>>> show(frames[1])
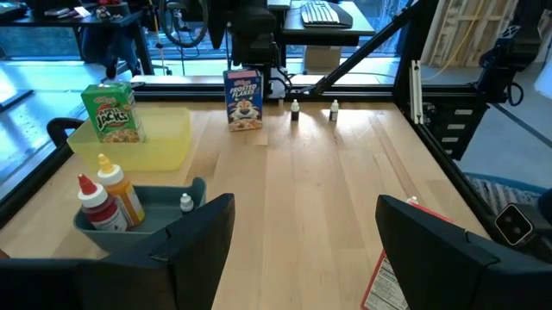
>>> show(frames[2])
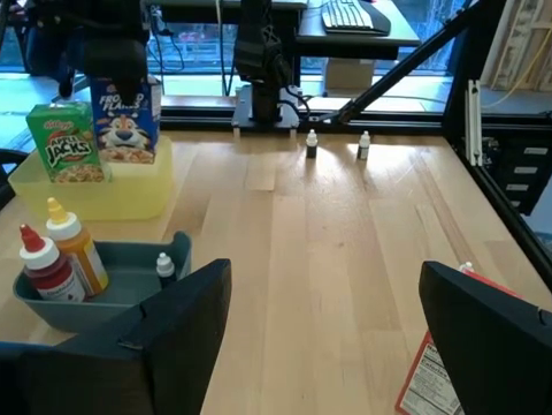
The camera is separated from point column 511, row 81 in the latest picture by 127.3 in.
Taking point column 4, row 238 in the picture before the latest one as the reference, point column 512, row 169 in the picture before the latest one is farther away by 56.1 in.
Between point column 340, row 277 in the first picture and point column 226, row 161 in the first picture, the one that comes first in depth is point column 340, row 277 in the first picture.
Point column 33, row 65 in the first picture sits 127.7 in from the camera.
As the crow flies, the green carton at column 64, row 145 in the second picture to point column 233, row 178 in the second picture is 9.3 in.
